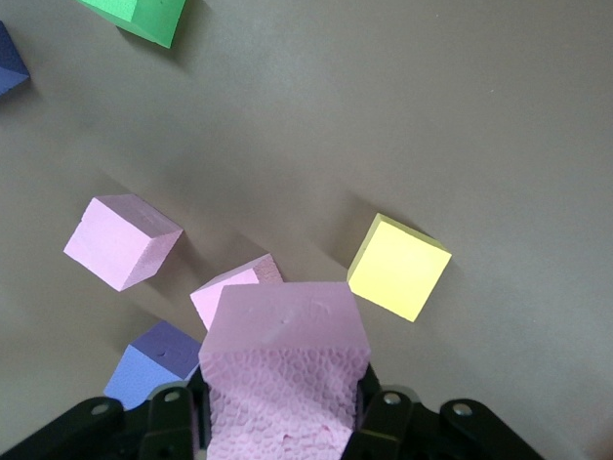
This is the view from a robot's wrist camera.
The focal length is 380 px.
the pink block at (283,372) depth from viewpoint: 12.4 cm
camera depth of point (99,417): 10.2 cm
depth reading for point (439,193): 33.9 cm
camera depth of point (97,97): 37.5 cm
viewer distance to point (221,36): 34.9 cm
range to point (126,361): 34.1 cm
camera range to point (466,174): 33.4 cm
